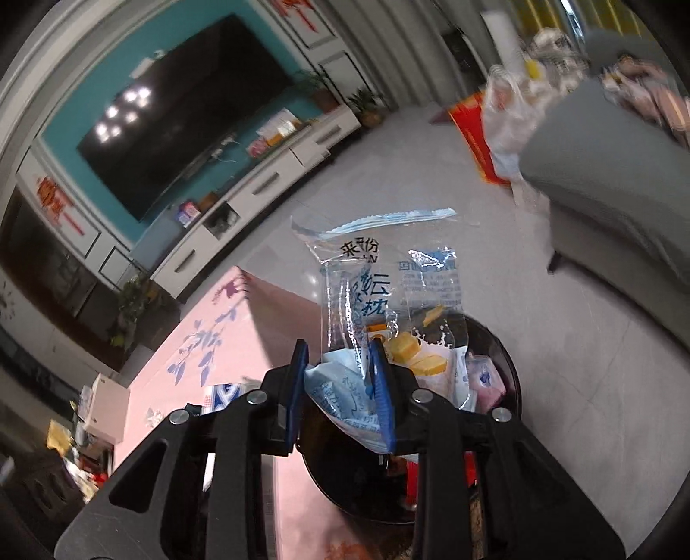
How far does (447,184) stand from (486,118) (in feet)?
1.615

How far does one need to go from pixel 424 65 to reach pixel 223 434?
2320mm

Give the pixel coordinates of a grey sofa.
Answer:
[604,164]

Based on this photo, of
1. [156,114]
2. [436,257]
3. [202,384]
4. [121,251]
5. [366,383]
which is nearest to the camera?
[366,383]

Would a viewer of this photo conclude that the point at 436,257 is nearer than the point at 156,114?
Yes

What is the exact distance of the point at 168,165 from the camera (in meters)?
1.567

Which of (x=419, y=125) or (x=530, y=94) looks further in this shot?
(x=419, y=125)

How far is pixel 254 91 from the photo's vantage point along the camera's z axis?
1.607 metres

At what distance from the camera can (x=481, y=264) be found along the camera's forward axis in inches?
28.78

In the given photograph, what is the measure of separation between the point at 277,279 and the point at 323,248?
3.932ft

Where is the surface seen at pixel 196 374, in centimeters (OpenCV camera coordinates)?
(-27.6, 17.8, 42.6)

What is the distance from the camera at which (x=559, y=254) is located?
511 mm

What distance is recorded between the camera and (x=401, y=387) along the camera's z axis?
8.4cm

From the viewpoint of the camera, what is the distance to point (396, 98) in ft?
6.719

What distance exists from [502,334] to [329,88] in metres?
2.221

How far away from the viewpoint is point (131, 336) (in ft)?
7.651

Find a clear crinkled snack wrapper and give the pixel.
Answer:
[388,280]

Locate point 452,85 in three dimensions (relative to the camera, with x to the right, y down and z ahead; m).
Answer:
(0.824, -1.463, 1.470)

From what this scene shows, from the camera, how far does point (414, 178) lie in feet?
4.026
